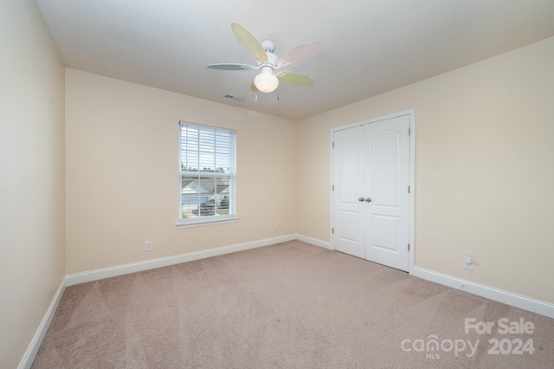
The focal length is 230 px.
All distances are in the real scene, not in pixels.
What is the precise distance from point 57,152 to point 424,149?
4212 mm

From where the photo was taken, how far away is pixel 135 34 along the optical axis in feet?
6.73

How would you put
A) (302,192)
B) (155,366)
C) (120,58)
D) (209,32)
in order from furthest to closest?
(302,192)
(120,58)
(209,32)
(155,366)

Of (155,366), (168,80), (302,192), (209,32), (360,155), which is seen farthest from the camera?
(302,192)

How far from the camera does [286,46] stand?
7.07 ft

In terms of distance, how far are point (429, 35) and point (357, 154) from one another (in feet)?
6.23

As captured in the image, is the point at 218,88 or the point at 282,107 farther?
the point at 282,107

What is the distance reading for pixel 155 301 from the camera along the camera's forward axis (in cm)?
234

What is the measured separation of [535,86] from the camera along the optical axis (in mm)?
2156

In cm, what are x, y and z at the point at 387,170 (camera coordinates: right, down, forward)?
(162, -21, 334)

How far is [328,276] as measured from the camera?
9.77 feet

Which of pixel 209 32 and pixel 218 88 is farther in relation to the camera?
pixel 218 88

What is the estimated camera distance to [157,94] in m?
3.23

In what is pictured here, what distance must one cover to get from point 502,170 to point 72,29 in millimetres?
4312

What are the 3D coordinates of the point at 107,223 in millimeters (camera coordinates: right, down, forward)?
(-2153, 490, 2895)

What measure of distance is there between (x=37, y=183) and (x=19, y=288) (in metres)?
0.79

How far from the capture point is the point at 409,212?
3.09 meters

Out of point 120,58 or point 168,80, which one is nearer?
point 120,58

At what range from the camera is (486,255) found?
2.44 metres

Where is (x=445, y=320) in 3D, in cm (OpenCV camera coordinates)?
(150, 121, 203)

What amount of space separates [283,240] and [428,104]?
3.31 m

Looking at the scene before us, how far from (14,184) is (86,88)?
76.3 inches

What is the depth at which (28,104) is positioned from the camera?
1582 millimetres
